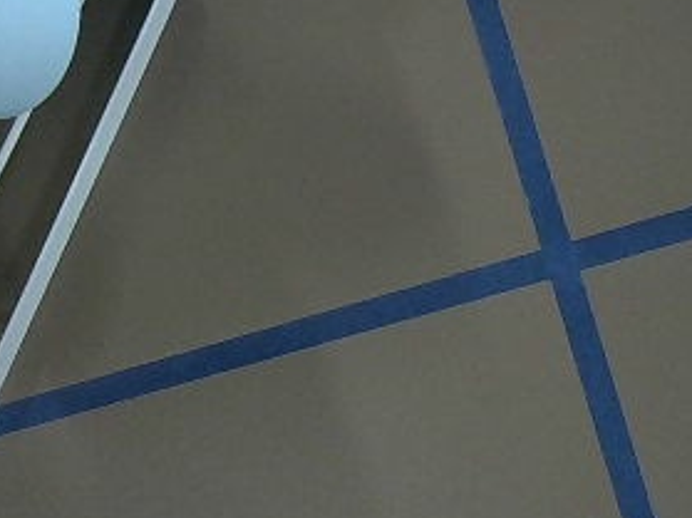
Determine the distance from point x=321, y=402 to point x=145, y=444. In cm, please.
approximately 6.2cm

Point x=621, y=328 is how far from point x=194, y=484? In cm, please.
approximately 15.0cm

Depth of point x=145, y=444 from the viewer? In cm, please.
approximately 39.5cm

Say the depth of point x=321, y=402. In cm, please.
approximately 38.3cm

Give me the depth of point x=621, y=328. In cm, please.
approximately 36.5cm

Please determine how far apart point x=539, y=328 and point x=256, y=447 are. In cm, please.
approximately 10.1cm

Depth reading at point x=125, y=75? In cm, please.
approximately 38.6cm

